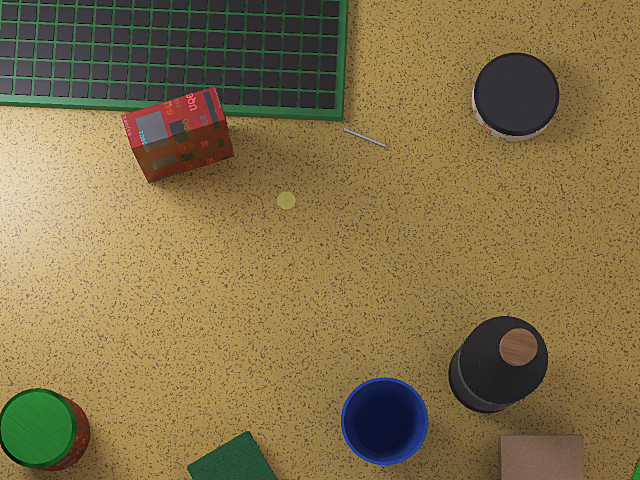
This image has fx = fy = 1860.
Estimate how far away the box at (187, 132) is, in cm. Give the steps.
Physical span ≈ 8.8 cm
Endpoints: (132, 150), (225, 121)
Span in the image = √((225 - 132)² + (150 - 121)²) = 97 px
Distance = focal length · physical span / span in the image = 1860 · 8.8 / 97 = 168.7 cm
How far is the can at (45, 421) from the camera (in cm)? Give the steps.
Physical span ≈ 7.4 cm
Endpoints: (45, 389), (45, 470)
Span in the image = 470 - 389 = 81 px
Distance = focal length · physical span / span in the image = 1860 · 7.4 / 81 = 169.9 cm
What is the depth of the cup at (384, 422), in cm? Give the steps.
Physical span ≈ 8.1 cm
Endpoints: (384, 377), (384, 464)
Span in the image = 464 - 377 = 87 px
Distance = focal length · physical span / span in the image = 1860 · 8.1 / 87 = 173.2 cm
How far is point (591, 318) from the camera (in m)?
1.841
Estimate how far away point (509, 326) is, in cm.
162.4
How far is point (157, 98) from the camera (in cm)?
185.7
